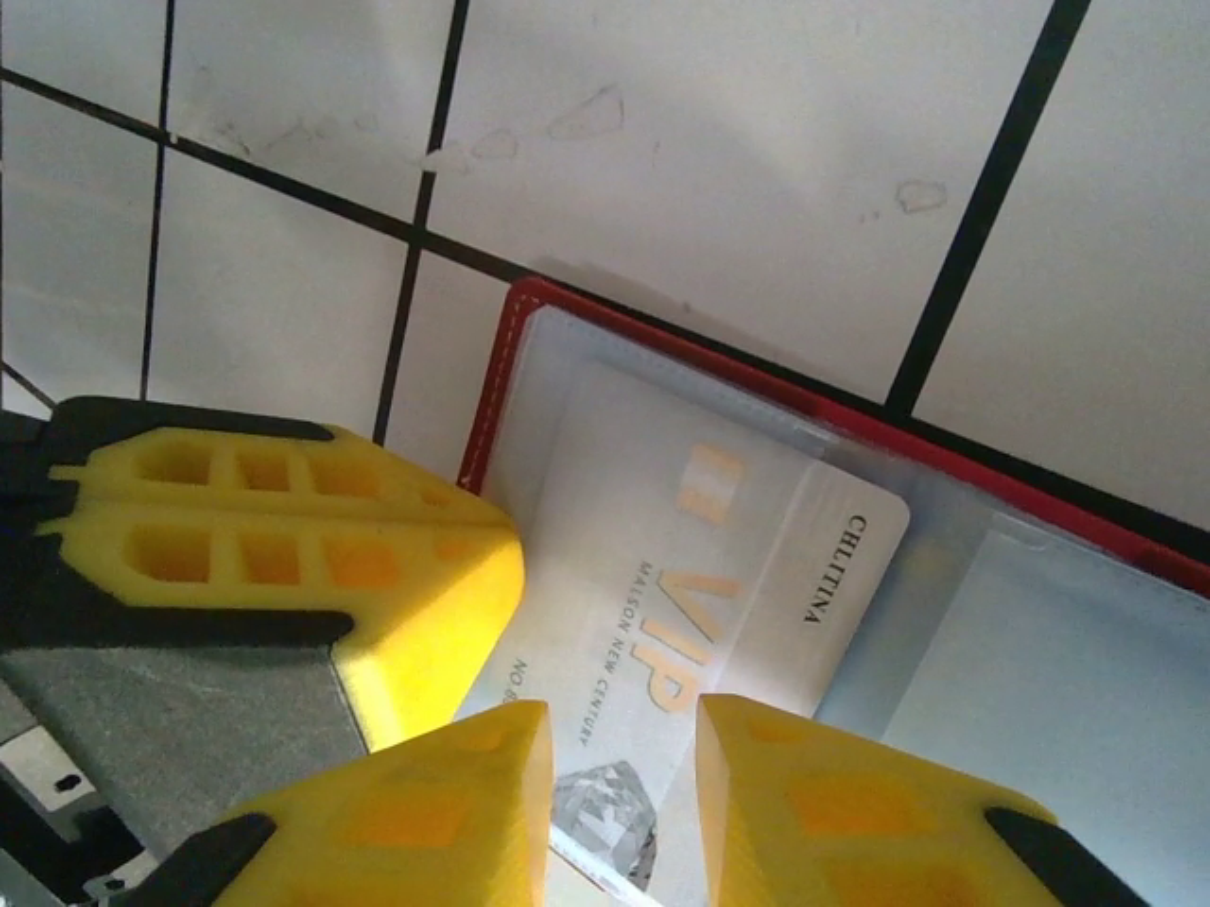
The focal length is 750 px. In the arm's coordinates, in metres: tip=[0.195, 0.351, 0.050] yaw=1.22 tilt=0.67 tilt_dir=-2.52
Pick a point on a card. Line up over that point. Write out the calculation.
Card: at (700, 567)
Spot straight below the gripper: (711, 670)
Gap right in the image ≈ 0.000 m
Gap up in the image ≈ 0.016 m
Image right, in the arm's axes = (cos(yaw), sin(yaw)) = (cos(1.22), sin(1.22)) = (0.344, 0.939)
Image up, in the arm's axes = (-sin(yaw), cos(yaw)) = (-0.939, 0.344)
Move = gap right * image right + gap up * image up = 0.000 * (0.344, 0.939) + 0.016 * (-0.939, 0.344) = (-0.015, 0.006) m
New position = tip + move = (0.195, 0.351) + (-0.015, 0.006) = (0.180, 0.357) m
Distance to move = sqrt((-0.015)^2 + 0.006^2) = 0.016 m
Lined up to begin with (within 0.02 m)? 0.016 < 0.02, so yes
